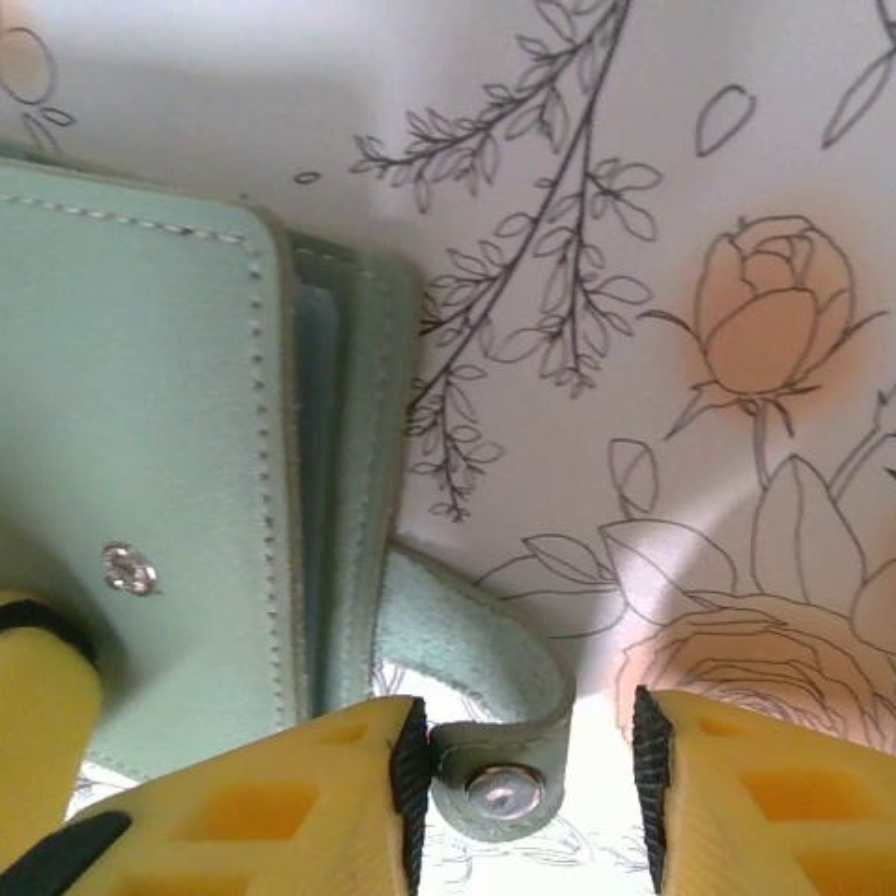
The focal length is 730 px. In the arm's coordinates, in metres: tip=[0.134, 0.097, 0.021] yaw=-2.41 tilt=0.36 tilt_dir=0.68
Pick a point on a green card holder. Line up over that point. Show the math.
Green card holder: at (167, 374)
Going straight down, the gripper lands at: (531, 725)
Offset right in the image ≈ -0.041 m
Offset up in the image ≈ 0.046 m
Image right, in the arm's axes = (cos(yaw), sin(yaw)) = (cos(-2.41), sin(-2.41)) = (-0.744, -0.668)
Image up, in the arm's axes = (-sin(yaw), cos(yaw)) = (0.668, -0.744)
Move = offset right × image right + offset up × image up = -0.041 × (-0.744, -0.668) + 0.046 × (0.668, -0.744) = (0.061, -0.007) m
Goal = tip + move = (0.134, 0.097) + (0.061, -0.007) = (0.195, 0.090) m
Length of the move = √(0.061² + (-0.007)²) = 0.061 m
Lined up before the move (within 0.02 m)? 0.061 ≥ 0.02, so no
